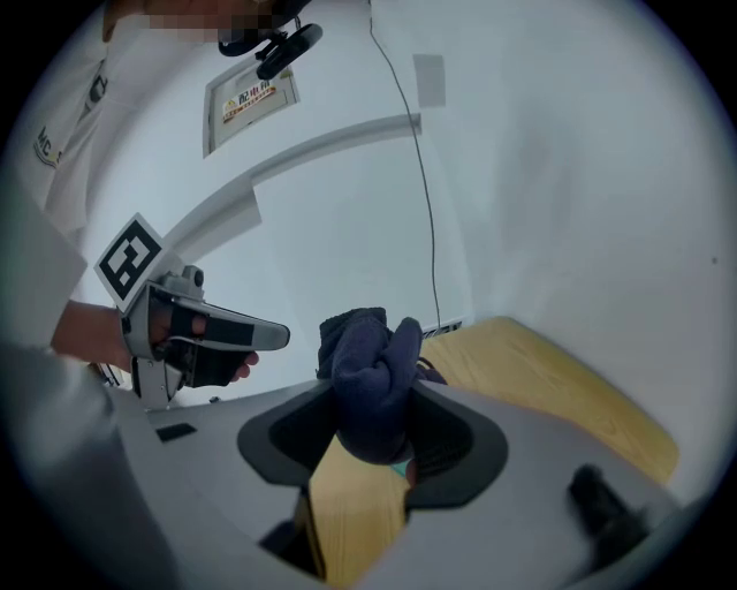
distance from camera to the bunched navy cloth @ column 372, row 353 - 10.9 cm
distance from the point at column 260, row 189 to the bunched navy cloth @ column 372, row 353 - 75.4 cm
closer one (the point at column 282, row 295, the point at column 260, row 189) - the point at column 260, row 189
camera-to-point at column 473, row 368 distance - 36.8 cm
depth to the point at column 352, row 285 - 64.9 cm
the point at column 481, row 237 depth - 53.2 cm
